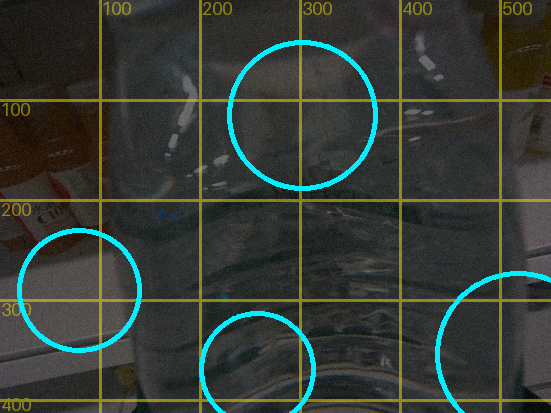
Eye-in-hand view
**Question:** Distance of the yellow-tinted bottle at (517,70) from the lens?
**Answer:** The distance between the lens and the yellow-tinted bottle at (517,70) is 37.8 cm.

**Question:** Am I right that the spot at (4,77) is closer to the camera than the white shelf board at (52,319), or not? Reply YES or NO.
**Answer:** NO

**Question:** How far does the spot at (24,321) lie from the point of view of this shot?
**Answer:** The camera is separated from the spot at (24,321) by 36.1 cm.

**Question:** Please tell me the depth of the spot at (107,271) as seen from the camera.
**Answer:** The z-distance from the camera to the spot at (107,271) is 40.7 cm.

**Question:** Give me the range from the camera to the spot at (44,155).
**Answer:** From where the picture was taken, the spot at (44,155) is about 40.7 cm away.

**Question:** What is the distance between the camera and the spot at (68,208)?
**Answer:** Seen from the camera, the spot at (68,208) lies at a depth of 45.0 cm.

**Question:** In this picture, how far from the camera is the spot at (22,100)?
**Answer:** The estimated depth of the spot at (22,100) from the camera is 37.6 cm.

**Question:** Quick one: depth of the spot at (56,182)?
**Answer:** Relative to the camera, the spot at (56,182) sits at a depth of 41.8 cm.

